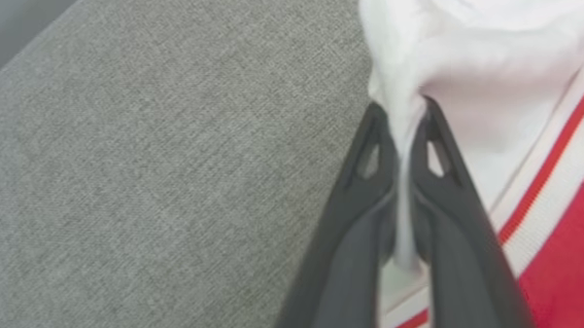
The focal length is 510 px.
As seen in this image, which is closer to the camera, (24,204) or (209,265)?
(209,265)

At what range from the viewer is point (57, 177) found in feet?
0.60

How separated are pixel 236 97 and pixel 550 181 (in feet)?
0.33

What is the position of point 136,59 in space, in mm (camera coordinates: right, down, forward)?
(-53, -36, 180)

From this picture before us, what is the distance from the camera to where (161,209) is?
0.556 feet

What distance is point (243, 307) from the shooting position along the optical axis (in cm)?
15.8

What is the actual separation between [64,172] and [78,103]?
0.02m

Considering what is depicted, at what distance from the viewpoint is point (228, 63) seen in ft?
0.55

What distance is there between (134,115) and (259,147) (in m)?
0.04

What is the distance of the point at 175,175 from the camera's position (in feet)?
0.56

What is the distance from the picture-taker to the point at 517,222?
5.32 inches

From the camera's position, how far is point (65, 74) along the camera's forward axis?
190mm

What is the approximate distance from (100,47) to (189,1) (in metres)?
0.04

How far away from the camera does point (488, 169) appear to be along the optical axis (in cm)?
13.8

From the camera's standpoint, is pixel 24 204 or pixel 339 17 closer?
pixel 339 17

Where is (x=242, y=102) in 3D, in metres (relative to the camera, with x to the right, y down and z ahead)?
(-0.016, -0.020, 0.165)

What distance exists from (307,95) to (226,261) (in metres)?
0.06

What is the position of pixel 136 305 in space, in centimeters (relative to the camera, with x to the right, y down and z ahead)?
(-4.5, 4.1, 16.9)

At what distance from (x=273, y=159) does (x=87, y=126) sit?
6.7 centimetres

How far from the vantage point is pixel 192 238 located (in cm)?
16.5
